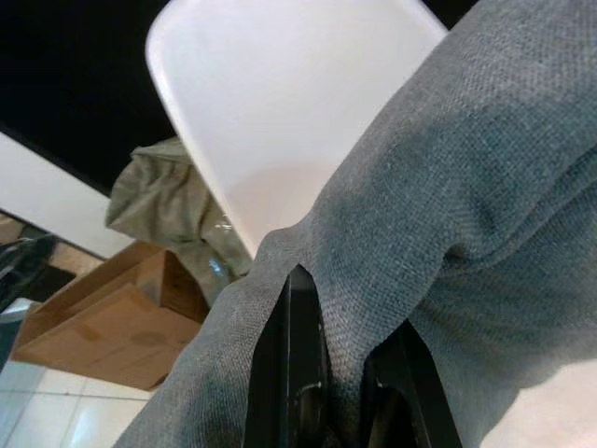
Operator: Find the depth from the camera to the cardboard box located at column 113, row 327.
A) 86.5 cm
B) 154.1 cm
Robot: A
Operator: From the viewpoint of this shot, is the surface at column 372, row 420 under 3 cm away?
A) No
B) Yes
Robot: A
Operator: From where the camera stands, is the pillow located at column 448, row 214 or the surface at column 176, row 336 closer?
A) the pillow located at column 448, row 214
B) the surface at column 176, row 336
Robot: A
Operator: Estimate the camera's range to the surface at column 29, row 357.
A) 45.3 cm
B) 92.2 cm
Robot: B
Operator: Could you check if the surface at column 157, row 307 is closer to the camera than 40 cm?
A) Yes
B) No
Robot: B
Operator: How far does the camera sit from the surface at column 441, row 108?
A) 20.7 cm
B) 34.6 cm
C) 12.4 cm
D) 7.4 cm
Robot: D
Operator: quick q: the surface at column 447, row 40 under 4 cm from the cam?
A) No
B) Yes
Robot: A
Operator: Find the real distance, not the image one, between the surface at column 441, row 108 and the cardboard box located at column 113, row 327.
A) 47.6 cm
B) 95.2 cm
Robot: B
